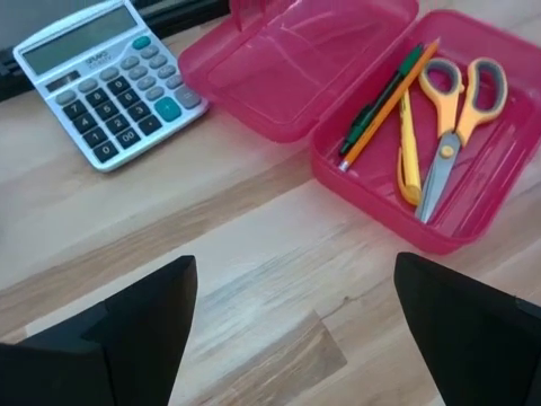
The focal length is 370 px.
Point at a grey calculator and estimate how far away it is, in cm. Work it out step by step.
Position in the image: (97, 63)
Edges: (57, 117), (161, 43)
Apparent size = sqrt((161 - 57)^2 + (117 - 43)^2) = 128 px
Actual size: about 11.7 cm
Distance from the camera = focal length * actual size / apparent size = 370 * 11.7 / 128 = 33.8 cm
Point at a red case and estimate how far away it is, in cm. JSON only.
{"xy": [298, 60], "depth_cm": 35.1}
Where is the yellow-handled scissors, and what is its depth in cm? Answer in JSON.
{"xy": [453, 134], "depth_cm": 30.7}
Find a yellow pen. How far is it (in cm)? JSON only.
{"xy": [408, 165], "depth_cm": 28.8}
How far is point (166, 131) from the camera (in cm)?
31.5
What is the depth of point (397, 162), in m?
0.301
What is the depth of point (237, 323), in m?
0.253
